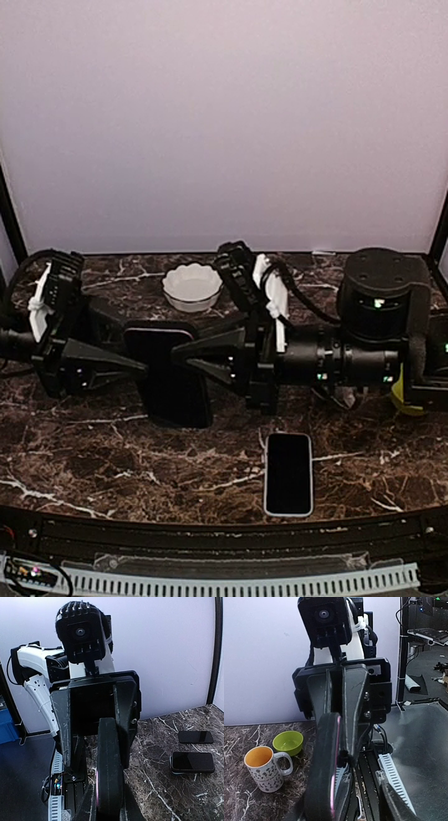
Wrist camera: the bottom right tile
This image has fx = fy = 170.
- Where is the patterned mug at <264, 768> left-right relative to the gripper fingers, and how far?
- 21.0 centimetres to the left
